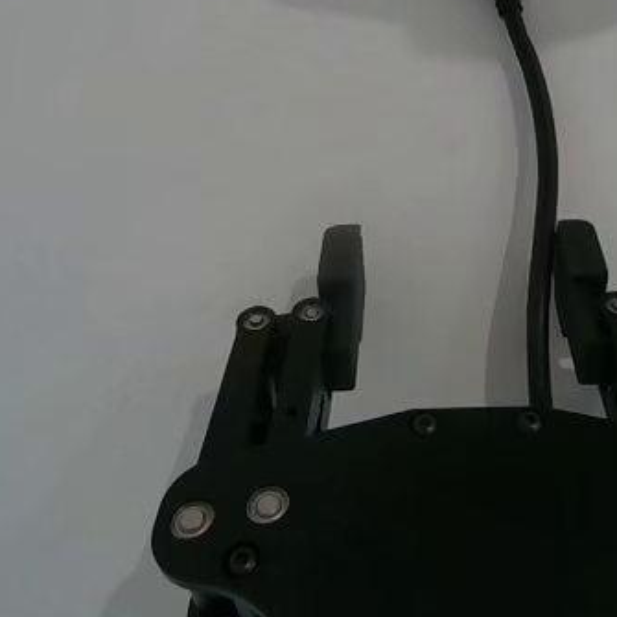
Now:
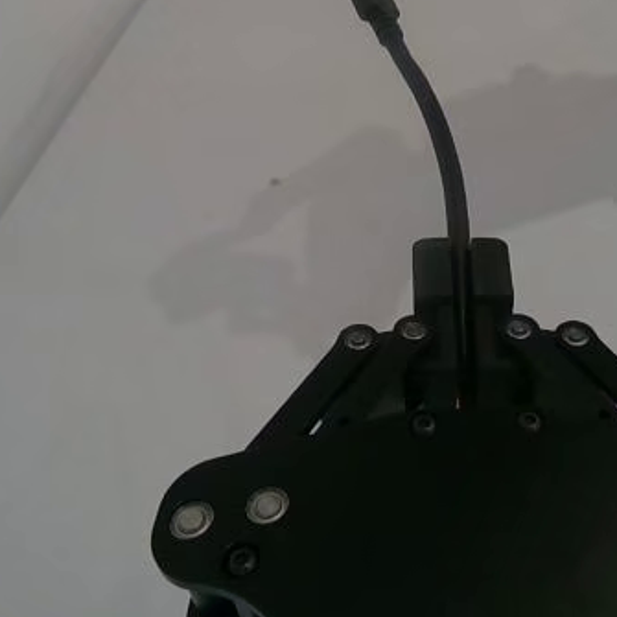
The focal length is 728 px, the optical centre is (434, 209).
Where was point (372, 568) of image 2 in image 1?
on the gripper
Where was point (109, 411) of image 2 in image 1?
out of view
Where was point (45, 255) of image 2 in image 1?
out of view
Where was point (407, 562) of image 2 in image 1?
on the gripper
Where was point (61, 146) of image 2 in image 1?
out of view
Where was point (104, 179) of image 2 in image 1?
out of view
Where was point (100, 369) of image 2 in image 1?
out of view
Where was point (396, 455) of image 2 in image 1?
on the gripper
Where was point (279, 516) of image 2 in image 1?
on the gripper
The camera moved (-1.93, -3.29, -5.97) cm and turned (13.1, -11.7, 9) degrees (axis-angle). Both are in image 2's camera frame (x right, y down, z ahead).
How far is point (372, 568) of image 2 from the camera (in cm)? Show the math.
Same point in image 1: it moves with the camera, so can't triangulate
Estimated depth: about 9.3 cm
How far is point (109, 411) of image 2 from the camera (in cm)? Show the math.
Same point in image 1: out of view, so can't triangulate
Estimated depth: about 31.8 cm
